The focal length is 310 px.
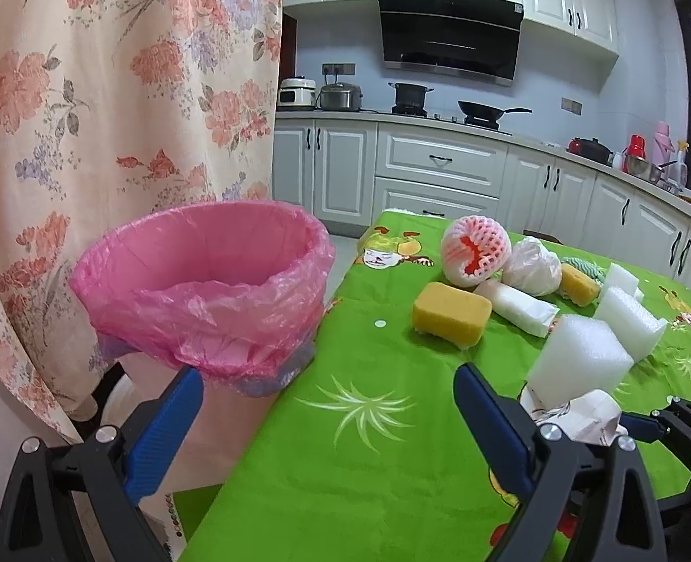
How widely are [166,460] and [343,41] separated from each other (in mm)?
2548

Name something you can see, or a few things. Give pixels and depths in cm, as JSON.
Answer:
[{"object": "cup", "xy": [584, 410], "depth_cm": 14.0}, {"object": "pink-lined trash bin", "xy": [208, 293], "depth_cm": 16.6}]

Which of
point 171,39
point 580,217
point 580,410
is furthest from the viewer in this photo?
point 580,217

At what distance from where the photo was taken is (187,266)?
36.3 cm

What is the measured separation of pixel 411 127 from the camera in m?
1.562

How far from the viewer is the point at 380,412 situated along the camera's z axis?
0.205 meters

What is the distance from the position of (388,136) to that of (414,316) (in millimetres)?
1601

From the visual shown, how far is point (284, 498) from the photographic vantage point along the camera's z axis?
0.146 meters

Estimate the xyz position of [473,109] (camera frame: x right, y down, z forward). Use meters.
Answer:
(0.791, -1.032, 1.579)

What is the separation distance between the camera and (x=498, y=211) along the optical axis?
1614 mm

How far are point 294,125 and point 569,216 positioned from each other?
5.744ft

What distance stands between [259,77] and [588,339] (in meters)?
0.705

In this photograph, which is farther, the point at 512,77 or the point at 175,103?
the point at 512,77

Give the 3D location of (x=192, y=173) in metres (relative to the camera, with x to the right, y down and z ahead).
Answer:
(-0.229, -0.163, 0.411)

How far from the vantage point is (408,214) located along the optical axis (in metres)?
0.568

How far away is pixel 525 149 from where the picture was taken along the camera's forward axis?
4.605 feet

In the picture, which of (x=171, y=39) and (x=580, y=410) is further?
(x=171, y=39)

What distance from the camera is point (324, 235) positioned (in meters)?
0.267
